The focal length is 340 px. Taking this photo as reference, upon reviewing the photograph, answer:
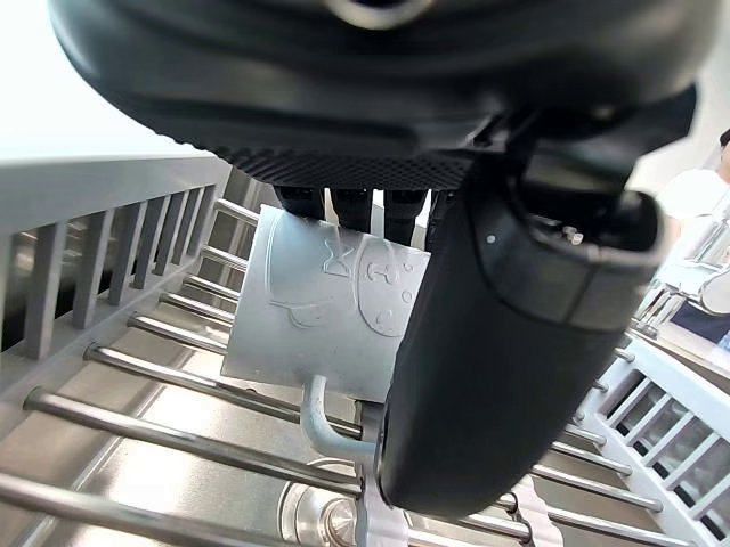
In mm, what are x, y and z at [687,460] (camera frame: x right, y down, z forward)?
(206, 116, 229)

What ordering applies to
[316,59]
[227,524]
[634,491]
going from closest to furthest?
[316,59], [227,524], [634,491]

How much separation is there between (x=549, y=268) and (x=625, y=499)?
27.6cm

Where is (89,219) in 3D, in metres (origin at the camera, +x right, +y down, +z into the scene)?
(-0.105, -0.025, 0.120)

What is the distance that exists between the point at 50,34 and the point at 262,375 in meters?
0.244

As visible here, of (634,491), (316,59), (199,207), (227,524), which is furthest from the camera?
(634,491)

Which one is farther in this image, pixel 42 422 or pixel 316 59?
pixel 42 422

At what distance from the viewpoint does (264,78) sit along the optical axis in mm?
42

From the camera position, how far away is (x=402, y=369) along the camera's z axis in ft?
0.212

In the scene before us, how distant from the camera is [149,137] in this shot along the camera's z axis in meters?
0.140

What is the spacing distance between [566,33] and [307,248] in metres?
0.100

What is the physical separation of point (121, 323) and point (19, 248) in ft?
0.217

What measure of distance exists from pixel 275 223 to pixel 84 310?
0.088 metres

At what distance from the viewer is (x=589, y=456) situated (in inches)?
10.09

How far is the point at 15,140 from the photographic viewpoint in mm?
82

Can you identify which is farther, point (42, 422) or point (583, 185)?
point (42, 422)

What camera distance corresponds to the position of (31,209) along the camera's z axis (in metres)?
0.087

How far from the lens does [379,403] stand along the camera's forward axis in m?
0.125

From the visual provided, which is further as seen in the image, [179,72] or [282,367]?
[282,367]

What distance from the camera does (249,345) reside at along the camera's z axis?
0.367 ft

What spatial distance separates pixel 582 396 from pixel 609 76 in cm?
4.3

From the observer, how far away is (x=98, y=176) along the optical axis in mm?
106

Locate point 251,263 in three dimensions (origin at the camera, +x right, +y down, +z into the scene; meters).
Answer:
(-0.046, -0.009, 0.117)
